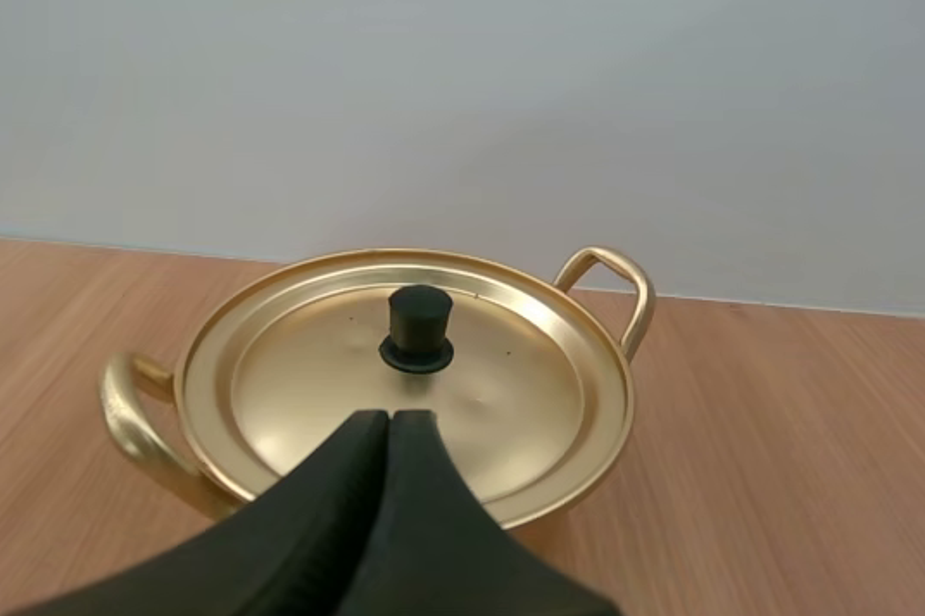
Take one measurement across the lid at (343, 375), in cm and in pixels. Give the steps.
Physical span ~ 15.6 cm
Endpoints: (184, 360), (633, 405)
Span in pixels = sqrt((633 - 184)**2 + (405 - 360)**2) = 451 px
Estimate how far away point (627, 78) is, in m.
0.38
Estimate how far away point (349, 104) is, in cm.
39.0
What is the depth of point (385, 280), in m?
0.30
